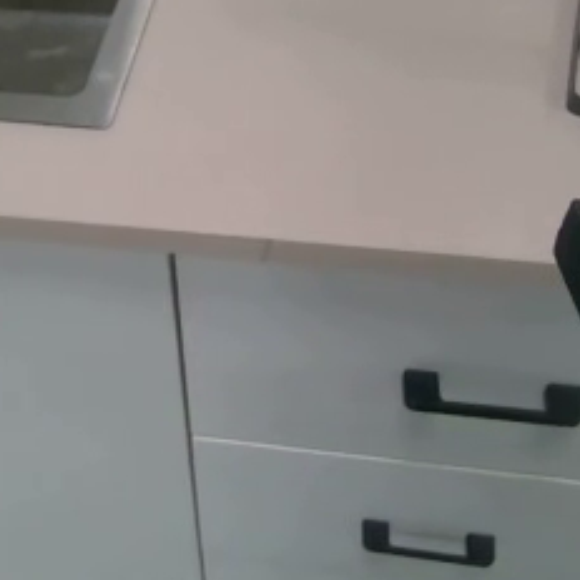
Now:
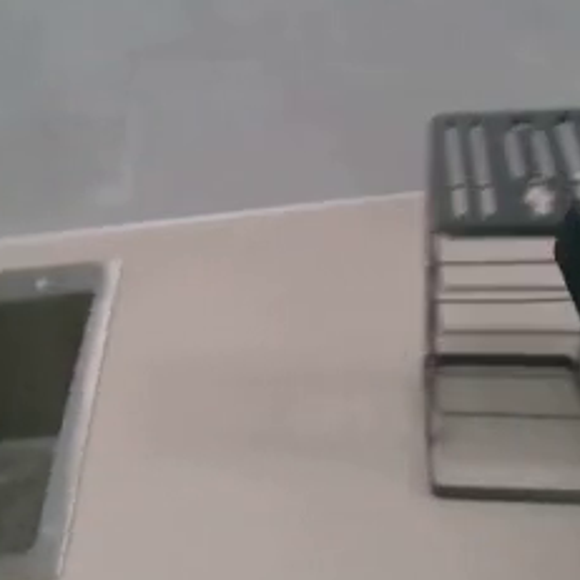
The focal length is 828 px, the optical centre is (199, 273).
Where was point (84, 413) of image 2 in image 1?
out of view
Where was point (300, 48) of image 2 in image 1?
out of view
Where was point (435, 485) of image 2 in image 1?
[576, 98]
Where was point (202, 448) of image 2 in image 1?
[294, 18]
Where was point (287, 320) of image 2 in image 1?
out of view
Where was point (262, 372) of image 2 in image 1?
out of view
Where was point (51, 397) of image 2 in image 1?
out of view
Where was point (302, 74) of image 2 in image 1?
out of view
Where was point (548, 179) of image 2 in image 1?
out of view
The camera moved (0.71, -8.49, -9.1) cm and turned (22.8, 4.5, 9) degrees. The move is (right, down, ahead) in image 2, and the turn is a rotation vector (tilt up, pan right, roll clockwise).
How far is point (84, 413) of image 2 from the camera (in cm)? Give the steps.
Same point in image 1: out of view, so can't triangulate
Depth by eye ≈ 68.4 cm
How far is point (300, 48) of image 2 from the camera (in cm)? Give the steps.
Same point in image 1: out of view, so can't triangulate
Depth by eye ≈ 91.5 cm
